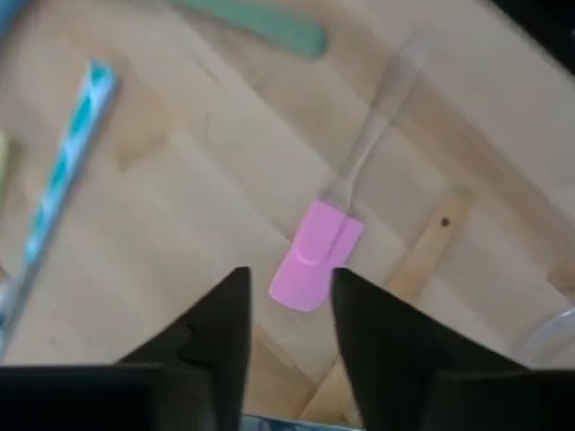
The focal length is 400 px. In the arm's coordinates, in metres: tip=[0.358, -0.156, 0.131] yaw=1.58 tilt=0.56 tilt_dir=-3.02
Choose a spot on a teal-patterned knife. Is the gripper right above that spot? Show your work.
Teal-patterned knife: pixel (3, 305)
Spot straight below the gripper: (290, 290)
Error right in the picture ≈ -0.163 m
Error up in the picture ≈ -0.008 m
Picture right, in the arm's axes = (cos(yaw), sin(yaw)) = (cos(1.58), sin(1.58)) = (-0.009, 1.000)
Picture up, in the arm's axes = (-sin(yaw), cos(yaw)) = (-1.000, -0.009)
Move = error right · picture right + error up · picture up = -0.163 · (-0.009, 1.000) + (-0.008) · (-1.000, -0.009) = (0.009, -0.163) m
New position = tip + move = (0.358, -0.156) + (0.009, -0.163) = (0.367, -0.319) m
Distance to move = √(0.009² + (-0.163)²) = 0.163 m
Lined up (within 0.02 m)? 0.163 ≥ 0.02, so no
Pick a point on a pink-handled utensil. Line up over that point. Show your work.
Pink-handled utensil: pixel (331, 229)
Spot straight below the gripper: (290, 290)
Error right in the picture ≈ 0.024 m
Error up in the picture ≈ 0.034 m
Picture right, in the arm's axes = (cos(yaw), sin(yaw)) = (cos(1.58), sin(1.58)) = (-0.009, 1.000)
Picture up, in the arm's axes = (-sin(yaw), cos(yaw)) = (-1.000, -0.009)
Move = error right · picture right + error up · picture up = 0.024 · (-0.009, 1.000) + 0.034 · (-1.000, -0.009) = (-0.034, 0.024) m
New position = tip + move = (0.358, -0.156) + (-0.034, 0.024) = (0.324, -0.132) m
Distance to move = √((-0.034)² + 0.024²) = 0.042 m
Already lined up (within 0.02 m)? 0.042 ≥ 0.02, so no
